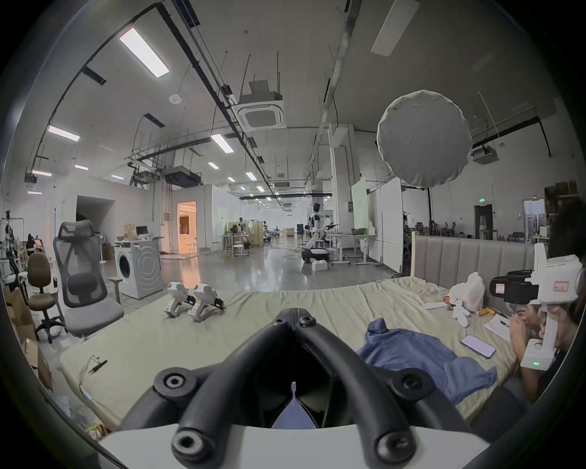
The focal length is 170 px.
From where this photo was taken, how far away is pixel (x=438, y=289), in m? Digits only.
0.86
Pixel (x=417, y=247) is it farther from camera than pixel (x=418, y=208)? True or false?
False.
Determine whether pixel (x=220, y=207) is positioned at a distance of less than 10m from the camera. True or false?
True.
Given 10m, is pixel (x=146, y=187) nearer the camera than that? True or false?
True.
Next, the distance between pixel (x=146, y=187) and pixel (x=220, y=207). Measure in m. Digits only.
3.84
